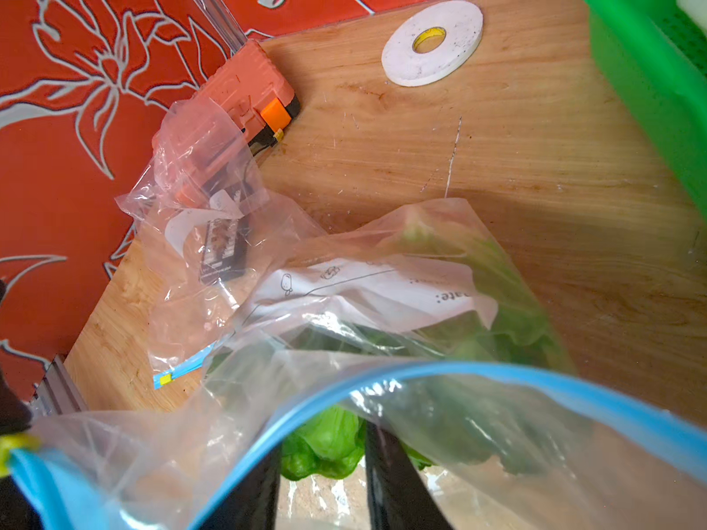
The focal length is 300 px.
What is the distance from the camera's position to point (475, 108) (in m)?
0.335

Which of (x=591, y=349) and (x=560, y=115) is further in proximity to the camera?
(x=560, y=115)

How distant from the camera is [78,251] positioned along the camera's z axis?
1.663ft

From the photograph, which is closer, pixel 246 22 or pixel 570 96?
pixel 570 96

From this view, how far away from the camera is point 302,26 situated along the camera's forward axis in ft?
1.882

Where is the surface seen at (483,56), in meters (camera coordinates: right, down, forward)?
(0.149, -0.226, 0.356)

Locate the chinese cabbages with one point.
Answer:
[323, 447]

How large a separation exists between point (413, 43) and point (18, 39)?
1.909 feet

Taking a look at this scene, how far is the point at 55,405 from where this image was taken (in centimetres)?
45.7

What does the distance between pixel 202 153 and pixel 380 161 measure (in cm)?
22.3

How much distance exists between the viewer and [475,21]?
0.367m

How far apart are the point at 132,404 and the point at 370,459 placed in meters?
0.450

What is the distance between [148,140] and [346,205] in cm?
48.7

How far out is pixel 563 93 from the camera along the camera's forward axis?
302mm

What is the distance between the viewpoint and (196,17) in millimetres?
584

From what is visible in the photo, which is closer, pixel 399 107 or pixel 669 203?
pixel 669 203

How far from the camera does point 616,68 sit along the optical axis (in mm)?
257

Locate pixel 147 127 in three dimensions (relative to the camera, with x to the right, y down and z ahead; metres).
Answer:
(-0.417, -0.259, 0.556)
